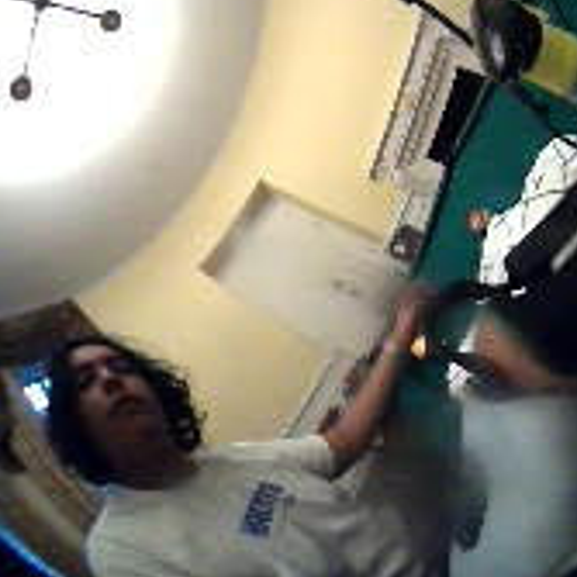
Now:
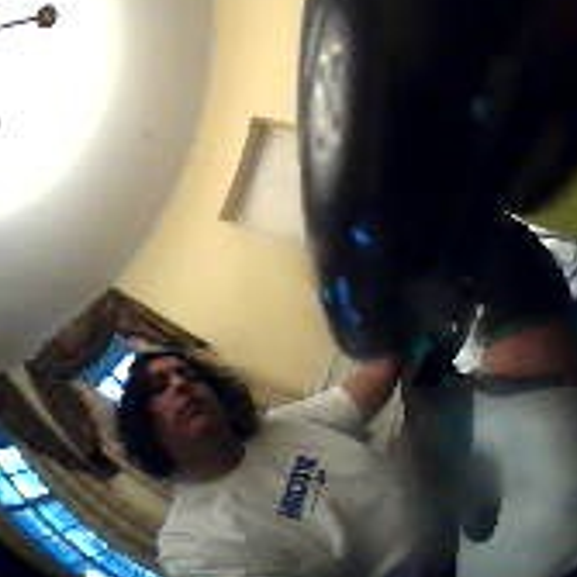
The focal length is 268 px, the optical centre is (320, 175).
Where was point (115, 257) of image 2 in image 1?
[88, 270]
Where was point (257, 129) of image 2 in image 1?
[261, 194]
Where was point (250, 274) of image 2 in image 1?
[215, 332]
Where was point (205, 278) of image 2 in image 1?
[168, 322]
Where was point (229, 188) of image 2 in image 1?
[217, 242]
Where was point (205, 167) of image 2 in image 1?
[201, 215]
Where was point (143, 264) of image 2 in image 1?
[108, 289]
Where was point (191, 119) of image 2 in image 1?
[202, 166]
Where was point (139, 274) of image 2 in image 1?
[101, 298]
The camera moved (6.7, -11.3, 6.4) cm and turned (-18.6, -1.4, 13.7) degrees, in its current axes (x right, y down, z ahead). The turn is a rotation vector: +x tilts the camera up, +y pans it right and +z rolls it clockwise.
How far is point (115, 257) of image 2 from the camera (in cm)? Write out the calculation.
Match in image 1: (88, 270)
Lens distortion: too large to triangulate
Depth ≈ 282.8 cm
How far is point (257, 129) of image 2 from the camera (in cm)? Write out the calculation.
Match in image 1: (261, 194)
Lens distortion: small
Without the rotation = (261, 194) rotated by (18.6, 1.4, -13.7) degrees = (262, 120)
Shift in y = 120 − 129 = -9 px, too small to triangulate
Depth ≈ 363.7 cm
